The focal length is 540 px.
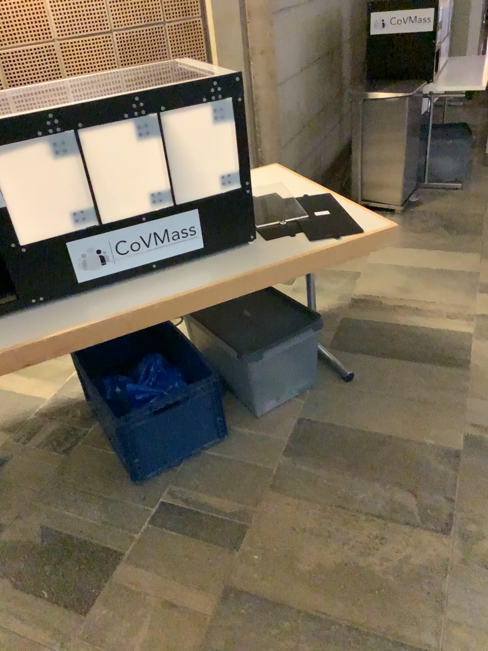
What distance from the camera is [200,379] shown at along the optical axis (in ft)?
6.75

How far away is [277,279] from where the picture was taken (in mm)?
1707

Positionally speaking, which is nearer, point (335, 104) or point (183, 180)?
point (183, 180)

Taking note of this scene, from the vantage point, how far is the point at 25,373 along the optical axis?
8.29ft

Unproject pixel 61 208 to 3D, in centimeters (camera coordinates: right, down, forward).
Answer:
(-50, -30, 147)

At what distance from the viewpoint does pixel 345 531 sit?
5.51 feet

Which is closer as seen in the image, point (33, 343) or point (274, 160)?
point (33, 343)

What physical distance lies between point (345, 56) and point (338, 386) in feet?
11.7

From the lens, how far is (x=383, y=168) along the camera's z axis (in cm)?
364

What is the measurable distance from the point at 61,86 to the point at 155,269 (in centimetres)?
63

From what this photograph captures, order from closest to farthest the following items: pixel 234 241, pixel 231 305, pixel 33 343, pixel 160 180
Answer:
pixel 33 343, pixel 160 180, pixel 234 241, pixel 231 305

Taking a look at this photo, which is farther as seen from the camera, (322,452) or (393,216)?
(393,216)

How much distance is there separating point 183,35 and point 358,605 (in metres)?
2.45

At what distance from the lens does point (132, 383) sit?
7.24ft

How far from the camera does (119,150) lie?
1.48 metres

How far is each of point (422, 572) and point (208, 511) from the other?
682 mm

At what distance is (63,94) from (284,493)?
145 cm

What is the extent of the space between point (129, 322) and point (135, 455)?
59cm

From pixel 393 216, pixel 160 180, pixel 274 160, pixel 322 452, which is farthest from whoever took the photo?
pixel 393 216

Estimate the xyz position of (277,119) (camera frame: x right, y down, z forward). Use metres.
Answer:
(0.22, -1.27, 3.44)

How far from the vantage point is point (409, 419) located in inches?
80.9

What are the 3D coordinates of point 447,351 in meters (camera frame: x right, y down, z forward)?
(0.90, 0.14, 2.38)

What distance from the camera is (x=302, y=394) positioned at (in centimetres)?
224
